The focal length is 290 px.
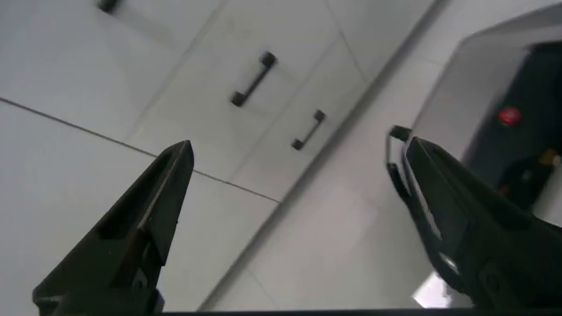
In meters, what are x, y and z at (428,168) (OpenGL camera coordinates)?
(0.057, -0.004, -0.111)

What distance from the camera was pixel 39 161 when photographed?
34.6 centimetres

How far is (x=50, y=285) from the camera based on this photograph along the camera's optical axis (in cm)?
6.7

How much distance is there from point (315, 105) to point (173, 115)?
12.09 inches

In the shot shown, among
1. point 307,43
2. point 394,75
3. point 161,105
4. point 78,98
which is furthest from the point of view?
point 394,75

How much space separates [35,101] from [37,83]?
22mm

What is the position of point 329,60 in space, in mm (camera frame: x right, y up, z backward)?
(95, 193, -578)

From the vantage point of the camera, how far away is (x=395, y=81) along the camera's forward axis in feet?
2.67

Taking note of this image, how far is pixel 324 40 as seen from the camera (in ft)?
1.78

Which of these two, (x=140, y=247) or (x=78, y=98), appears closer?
(x=140, y=247)

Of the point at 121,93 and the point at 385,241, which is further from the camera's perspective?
the point at 385,241

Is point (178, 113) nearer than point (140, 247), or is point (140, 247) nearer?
point (140, 247)

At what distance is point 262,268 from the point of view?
2.659ft

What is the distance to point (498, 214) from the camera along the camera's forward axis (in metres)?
0.09

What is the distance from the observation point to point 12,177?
0.34 metres

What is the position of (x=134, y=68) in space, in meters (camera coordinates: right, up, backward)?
(-0.185, 0.112, -0.362)

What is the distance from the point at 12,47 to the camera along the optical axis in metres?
0.28

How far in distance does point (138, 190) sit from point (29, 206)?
38.6 centimetres

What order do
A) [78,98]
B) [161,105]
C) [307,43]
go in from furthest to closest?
[307,43]
[161,105]
[78,98]

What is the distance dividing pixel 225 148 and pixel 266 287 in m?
0.46

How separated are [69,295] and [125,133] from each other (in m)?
0.38

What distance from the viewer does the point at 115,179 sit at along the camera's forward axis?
421mm

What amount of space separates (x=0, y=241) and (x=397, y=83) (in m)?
0.88
